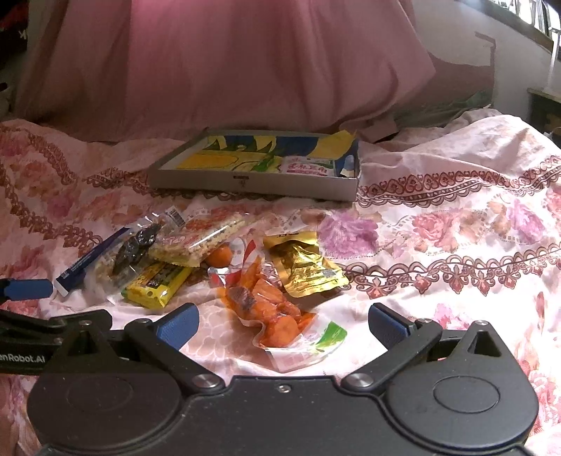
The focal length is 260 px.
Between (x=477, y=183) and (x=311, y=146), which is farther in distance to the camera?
(x=311, y=146)

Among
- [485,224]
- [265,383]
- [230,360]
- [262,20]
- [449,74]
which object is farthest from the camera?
[449,74]

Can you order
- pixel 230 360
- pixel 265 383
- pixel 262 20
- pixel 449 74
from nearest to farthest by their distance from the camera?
pixel 265 383 < pixel 230 360 < pixel 262 20 < pixel 449 74

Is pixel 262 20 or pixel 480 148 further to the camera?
pixel 262 20

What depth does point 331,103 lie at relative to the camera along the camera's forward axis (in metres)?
0.559

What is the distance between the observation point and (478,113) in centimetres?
47.4

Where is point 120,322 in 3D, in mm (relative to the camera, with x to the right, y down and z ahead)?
(-151, 74, 203)

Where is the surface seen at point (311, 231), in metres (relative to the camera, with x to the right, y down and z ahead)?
(0.033, -0.013, 0.308)

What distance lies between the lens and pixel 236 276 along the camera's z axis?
273 mm

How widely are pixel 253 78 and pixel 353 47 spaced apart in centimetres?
27.5

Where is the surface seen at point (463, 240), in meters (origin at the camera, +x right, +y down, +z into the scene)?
(0.229, -0.003, 0.278)

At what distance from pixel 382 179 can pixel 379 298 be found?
228mm

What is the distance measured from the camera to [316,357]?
19.3cm

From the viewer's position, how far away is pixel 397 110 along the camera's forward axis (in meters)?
0.597

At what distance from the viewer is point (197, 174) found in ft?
1.242

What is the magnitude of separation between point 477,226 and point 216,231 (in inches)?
13.29

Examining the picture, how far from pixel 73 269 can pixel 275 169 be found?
360mm

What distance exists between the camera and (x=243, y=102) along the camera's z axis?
2.065 ft

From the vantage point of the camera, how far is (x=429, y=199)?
361 mm

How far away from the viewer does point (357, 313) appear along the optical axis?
230 millimetres

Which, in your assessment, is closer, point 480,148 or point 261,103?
point 480,148

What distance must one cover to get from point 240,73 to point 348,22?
0.318 meters
